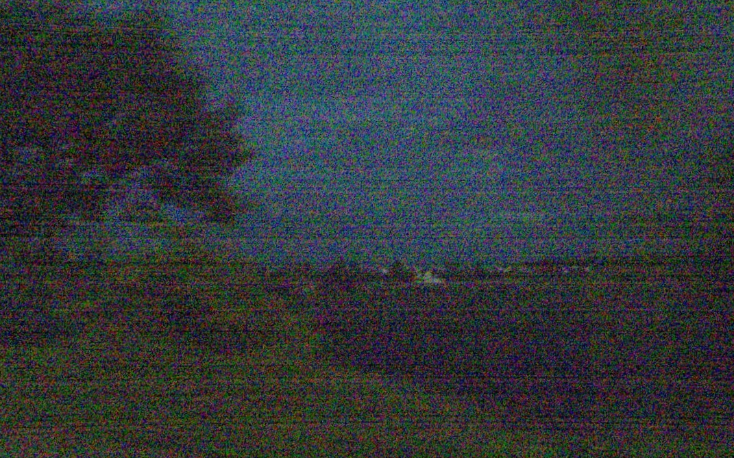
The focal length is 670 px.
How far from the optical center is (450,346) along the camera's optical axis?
30406mm

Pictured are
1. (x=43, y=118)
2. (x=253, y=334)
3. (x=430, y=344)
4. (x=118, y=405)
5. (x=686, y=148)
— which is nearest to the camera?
(x=686, y=148)

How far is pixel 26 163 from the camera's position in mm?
14227

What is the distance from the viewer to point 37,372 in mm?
7686

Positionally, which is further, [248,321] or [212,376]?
[248,321]

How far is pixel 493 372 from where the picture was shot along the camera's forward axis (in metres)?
21.3

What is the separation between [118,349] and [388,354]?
20579 millimetres

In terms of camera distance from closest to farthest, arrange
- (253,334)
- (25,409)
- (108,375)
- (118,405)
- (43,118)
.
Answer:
(118,405), (108,375), (25,409), (253,334), (43,118)

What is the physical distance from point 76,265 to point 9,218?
4.66 m

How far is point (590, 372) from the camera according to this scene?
20.7 m

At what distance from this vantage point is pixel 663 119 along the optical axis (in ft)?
17.1

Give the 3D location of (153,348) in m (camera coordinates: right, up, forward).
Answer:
(-2.32, -1.28, 7.57)

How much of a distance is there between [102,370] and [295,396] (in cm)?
245

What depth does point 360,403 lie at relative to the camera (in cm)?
510

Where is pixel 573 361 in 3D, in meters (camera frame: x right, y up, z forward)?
(7.40, -4.57, 23.25)

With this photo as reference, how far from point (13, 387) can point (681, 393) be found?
1426 centimetres

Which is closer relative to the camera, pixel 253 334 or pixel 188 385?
pixel 188 385

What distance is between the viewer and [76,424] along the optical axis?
6.59m

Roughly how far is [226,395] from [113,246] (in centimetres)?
554

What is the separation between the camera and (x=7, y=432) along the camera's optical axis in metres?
6.80

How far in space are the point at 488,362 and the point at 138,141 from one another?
49.7ft

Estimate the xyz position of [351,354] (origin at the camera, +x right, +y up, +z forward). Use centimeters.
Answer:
(-62, -496, 2739)

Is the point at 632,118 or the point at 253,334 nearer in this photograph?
the point at 632,118
